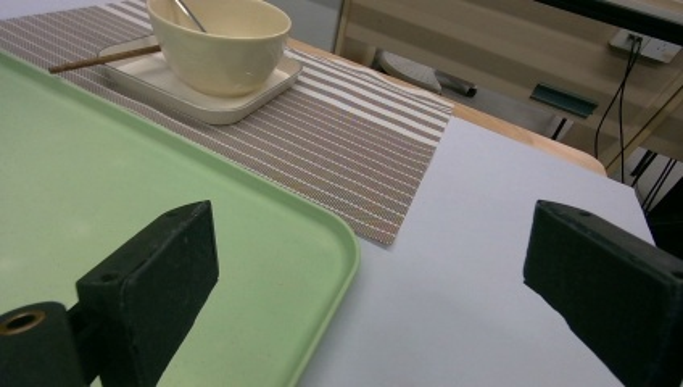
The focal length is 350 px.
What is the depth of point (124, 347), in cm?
5.9
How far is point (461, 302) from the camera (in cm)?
21.3
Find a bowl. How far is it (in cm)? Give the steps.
Position in the image: (224, 60)
Endpoints: (161, 48), (282, 48)
Size in the image = 282 − 161 = 121 px
Actual size ≈ 9.9 cm
Distance = focal length × actual size / size in the image = 350 × 9.9 / 121 = 28.6 cm
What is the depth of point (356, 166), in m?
0.294
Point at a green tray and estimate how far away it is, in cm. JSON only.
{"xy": [99, 170], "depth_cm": 22.7}
